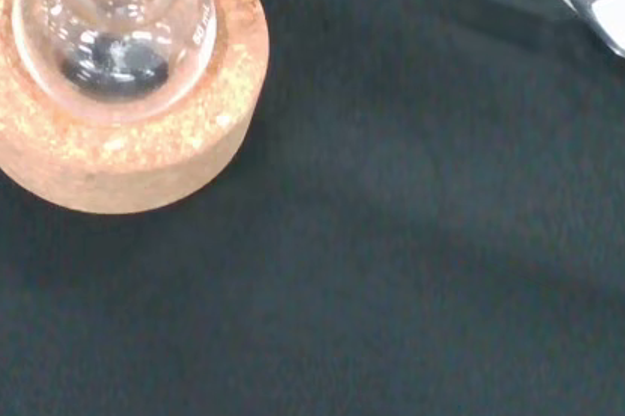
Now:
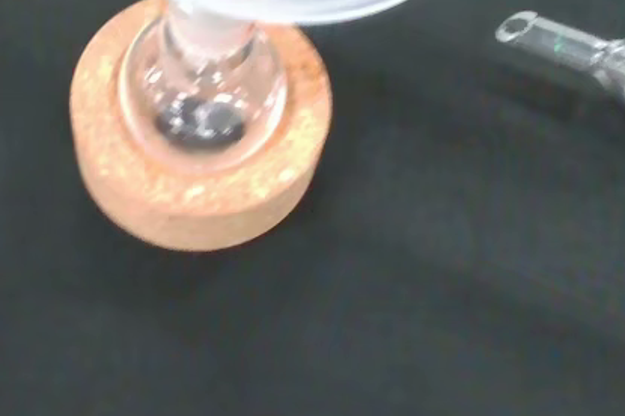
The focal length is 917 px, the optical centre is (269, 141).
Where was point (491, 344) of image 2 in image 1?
[463, 301]
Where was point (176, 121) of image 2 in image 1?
[87, 63]
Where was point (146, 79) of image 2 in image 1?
[46, 14]
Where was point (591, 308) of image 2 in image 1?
[568, 253]
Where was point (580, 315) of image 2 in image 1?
[557, 262]
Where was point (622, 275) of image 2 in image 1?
[599, 214]
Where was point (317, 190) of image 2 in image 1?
[256, 136]
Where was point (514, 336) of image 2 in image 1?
[487, 291]
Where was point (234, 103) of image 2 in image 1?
[155, 39]
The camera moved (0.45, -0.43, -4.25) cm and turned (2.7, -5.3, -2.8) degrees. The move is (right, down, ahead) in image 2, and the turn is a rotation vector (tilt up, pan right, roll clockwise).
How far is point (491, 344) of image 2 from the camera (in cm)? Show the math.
Same point in image 1: (463, 301)
Lens distortion: small
Corrected for the turn = (463, 301) rotated by (-2.7, 5.3, 2.8) degrees = (547, 362)
Shift in x = 547 - 491 = 56 px
Pixels from centre = 547 - 269 = 278 px
Depth = (focal length * move right - pixels from centre * move ahead) / shift = (917 * 0.45 - 278 * (-4.25)) / 56 = (412.65 - (-1181.5)) / 56 = 1594.15 / 56 = 28.5 cm
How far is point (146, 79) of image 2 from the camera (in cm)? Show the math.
Same point in image 1: (46, 14)
Lens distortion: small
Corrected for the turn = (46, 14) rotated by (-2.7, 5.3, 2.8) degrees = (140, 51)
Shift in y = 51 - 79 = -28 px
Pixels from centre = 51 - 141 = -90 px
Depth = (focal length * move down - pixels from centre * move ahead) / shift = (917 * (-0.43) - (-90) * (-4.25)) / (-28) = (-394.31 - 382.5) / (-28) = -776.81 / (-28) = 27.7 cm
